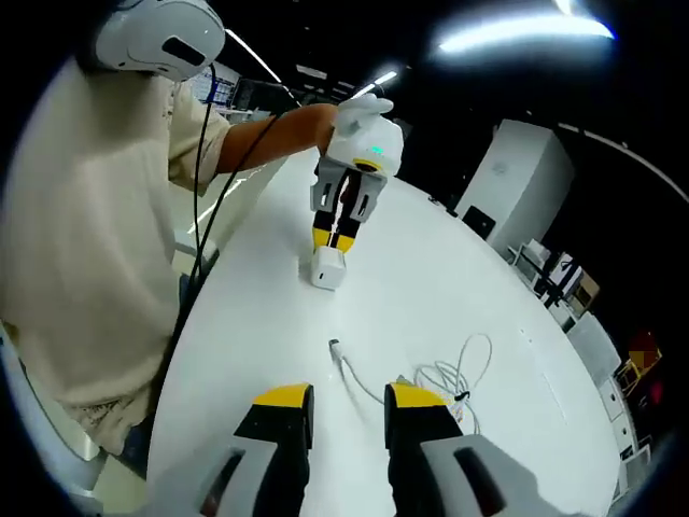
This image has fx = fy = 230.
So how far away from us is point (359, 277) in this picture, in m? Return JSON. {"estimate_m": 0.31}
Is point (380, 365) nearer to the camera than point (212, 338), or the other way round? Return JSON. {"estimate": "point (212, 338)"}
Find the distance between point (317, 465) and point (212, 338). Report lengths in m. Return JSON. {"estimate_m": 0.12}
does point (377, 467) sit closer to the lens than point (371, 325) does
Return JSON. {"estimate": true}
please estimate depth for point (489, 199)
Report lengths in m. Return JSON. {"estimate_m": 2.41}
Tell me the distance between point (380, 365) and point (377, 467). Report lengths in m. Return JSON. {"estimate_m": 0.10}
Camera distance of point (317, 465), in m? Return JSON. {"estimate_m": 0.11}
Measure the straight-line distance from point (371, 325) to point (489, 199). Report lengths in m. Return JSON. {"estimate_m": 2.98}
